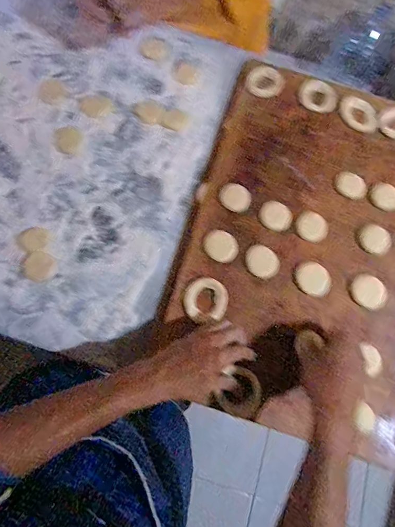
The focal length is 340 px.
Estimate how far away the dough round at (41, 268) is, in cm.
52.1
